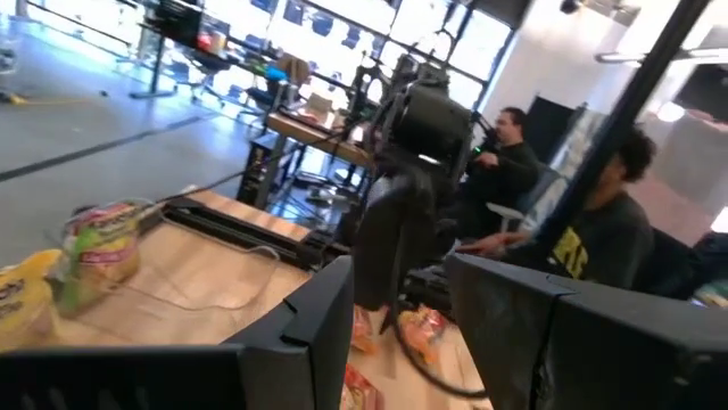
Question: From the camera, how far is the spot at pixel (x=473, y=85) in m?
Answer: approx. 4.19 m

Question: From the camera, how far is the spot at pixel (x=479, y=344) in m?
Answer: approx. 0.08 m

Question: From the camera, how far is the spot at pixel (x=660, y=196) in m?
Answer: approx. 2.46 m

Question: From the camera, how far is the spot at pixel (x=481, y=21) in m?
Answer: approx. 4.00 m

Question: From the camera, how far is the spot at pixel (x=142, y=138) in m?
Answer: approx. 3.24 m

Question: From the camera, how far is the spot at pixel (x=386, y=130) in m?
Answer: approx. 0.35 m

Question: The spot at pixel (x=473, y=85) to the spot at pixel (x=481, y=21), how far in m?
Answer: approx. 0.68 m

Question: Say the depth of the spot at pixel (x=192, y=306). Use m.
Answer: approx. 0.56 m

